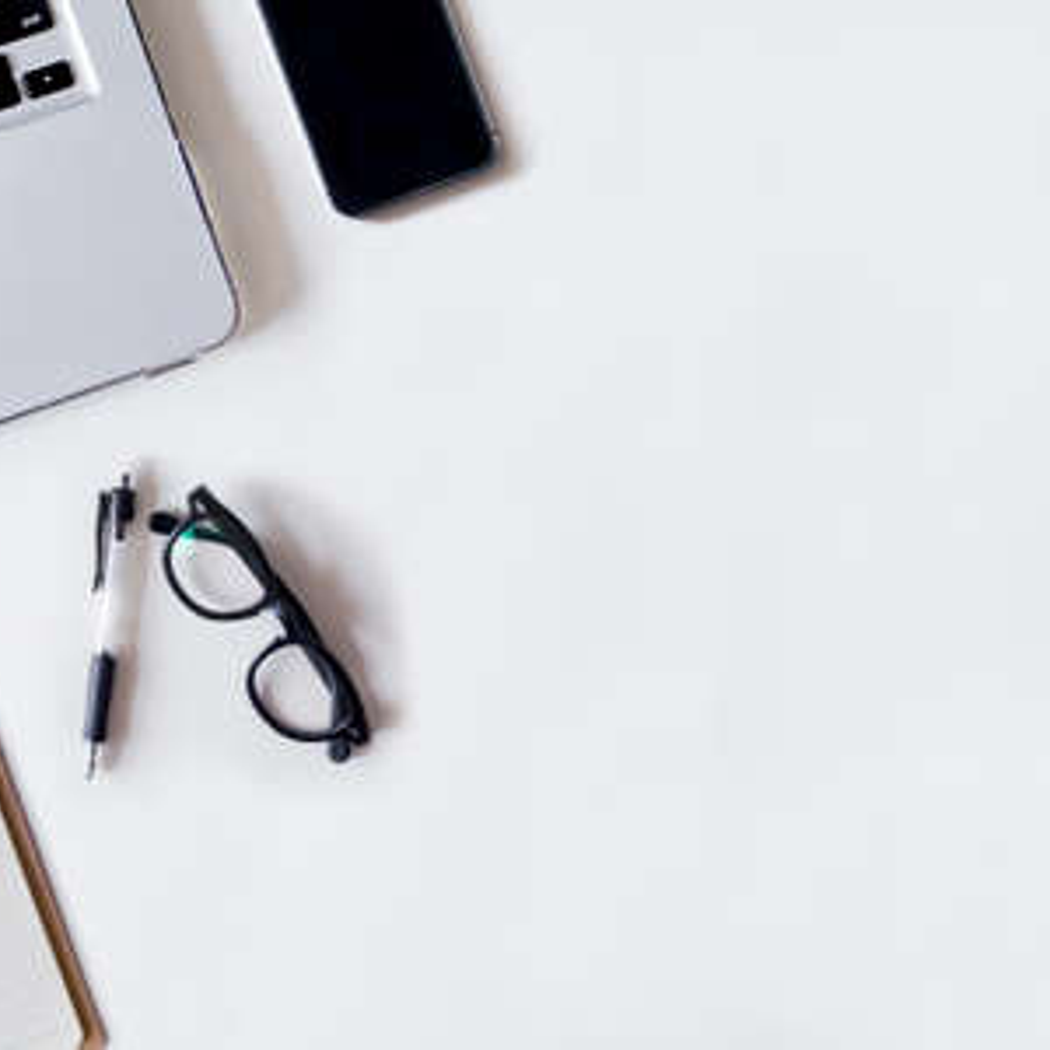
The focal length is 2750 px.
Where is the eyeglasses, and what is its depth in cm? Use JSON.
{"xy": [253, 593], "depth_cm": 120.2}
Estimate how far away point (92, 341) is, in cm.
116.0
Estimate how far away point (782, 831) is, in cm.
120.0
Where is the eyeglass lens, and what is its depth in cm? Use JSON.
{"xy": [215, 572], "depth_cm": 120.5}
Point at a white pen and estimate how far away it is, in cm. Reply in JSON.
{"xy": [110, 610], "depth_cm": 119.9}
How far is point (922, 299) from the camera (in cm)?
119.5
